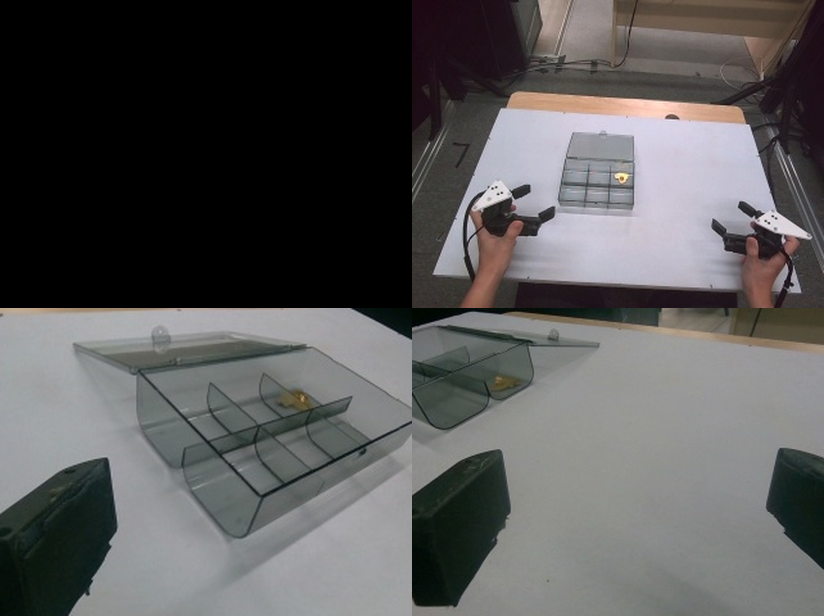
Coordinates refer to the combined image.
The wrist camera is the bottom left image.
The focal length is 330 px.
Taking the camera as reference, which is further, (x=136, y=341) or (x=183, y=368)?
(x=136, y=341)

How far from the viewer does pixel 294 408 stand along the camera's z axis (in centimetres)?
26.8

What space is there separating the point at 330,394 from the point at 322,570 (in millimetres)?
186

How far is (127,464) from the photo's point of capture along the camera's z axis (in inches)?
8.39

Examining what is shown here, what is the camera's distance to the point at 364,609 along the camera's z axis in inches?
6.34

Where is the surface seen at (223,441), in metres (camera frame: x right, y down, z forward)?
(0.012, -0.013, 0.212)

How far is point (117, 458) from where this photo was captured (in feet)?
0.708

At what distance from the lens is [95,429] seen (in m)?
0.233

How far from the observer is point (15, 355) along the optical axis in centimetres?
28.9

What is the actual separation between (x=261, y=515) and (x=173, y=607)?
5.9 centimetres

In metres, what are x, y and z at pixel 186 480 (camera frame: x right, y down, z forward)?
(-0.011, 0.011, 0.202)

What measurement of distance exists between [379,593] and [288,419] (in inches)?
5.18

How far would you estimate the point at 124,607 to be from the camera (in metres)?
0.147

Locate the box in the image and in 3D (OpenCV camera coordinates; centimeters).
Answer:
[275,443], at (4.6, -1.2, 21.4)

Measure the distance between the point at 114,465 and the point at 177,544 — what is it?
69mm

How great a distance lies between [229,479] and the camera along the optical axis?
160 millimetres

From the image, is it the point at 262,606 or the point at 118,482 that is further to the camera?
the point at 118,482

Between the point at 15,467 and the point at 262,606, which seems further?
the point at 15,467
